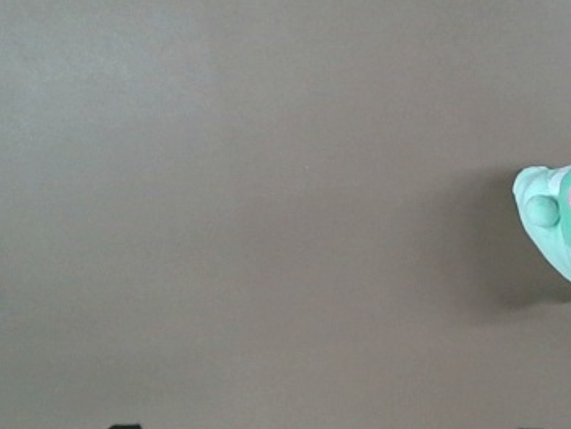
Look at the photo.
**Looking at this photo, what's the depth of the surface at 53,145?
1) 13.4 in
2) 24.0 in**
2

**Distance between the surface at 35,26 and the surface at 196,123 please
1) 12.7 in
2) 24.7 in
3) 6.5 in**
3

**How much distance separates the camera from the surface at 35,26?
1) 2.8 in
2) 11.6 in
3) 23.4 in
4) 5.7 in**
3

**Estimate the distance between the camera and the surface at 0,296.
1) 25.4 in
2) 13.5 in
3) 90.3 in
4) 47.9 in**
1

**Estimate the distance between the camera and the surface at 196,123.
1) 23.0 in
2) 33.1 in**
1

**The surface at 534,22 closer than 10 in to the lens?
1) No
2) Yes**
1

